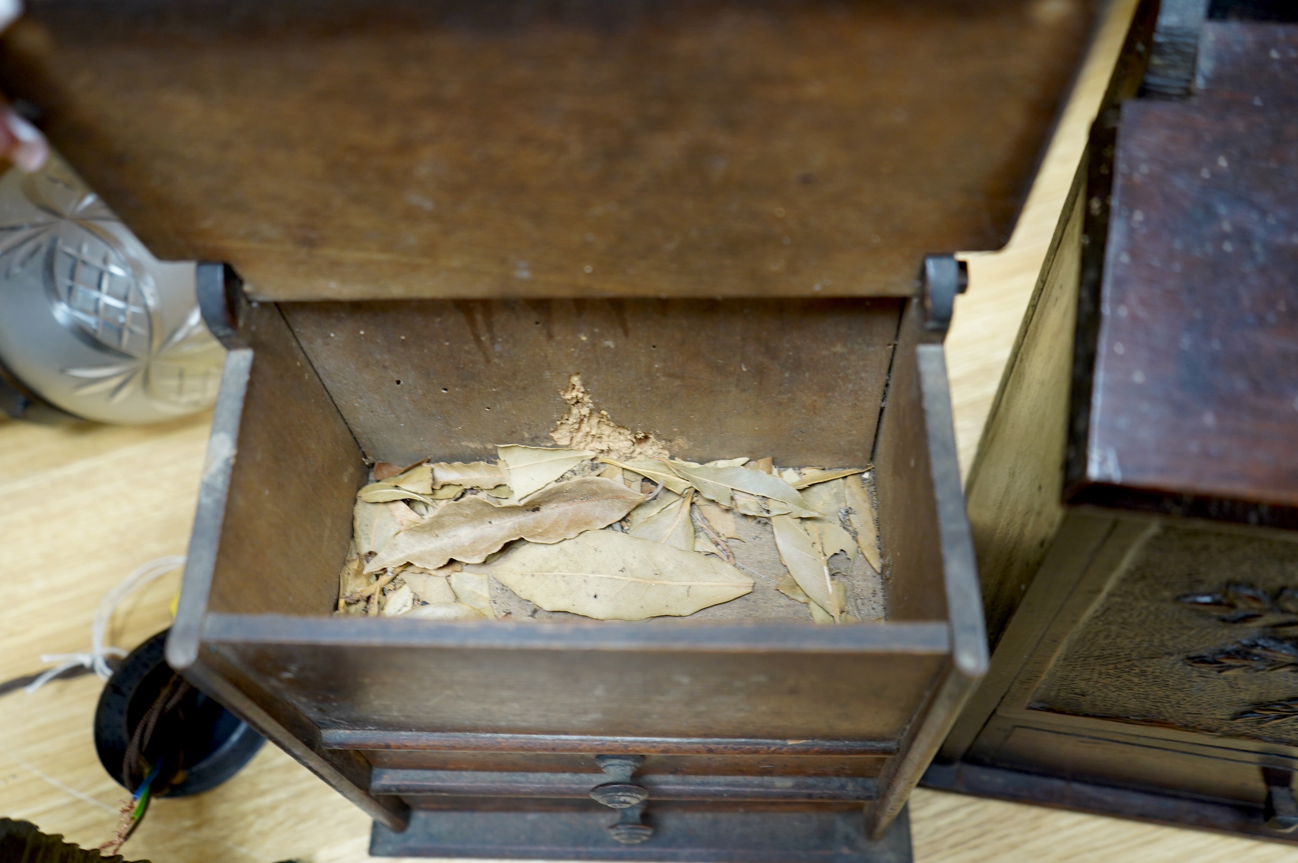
Tell me the actual length of the pile of dried leaves. Report lengths in m. A rough figure will do.
Answer:
0.18
Camera-to-drawer front at 650,764 range (m)? A rough figure will do.
Answer:
0.41
real length of the drawer front at 650,764 (m)? A rough figure will do.
Answer:
0.17
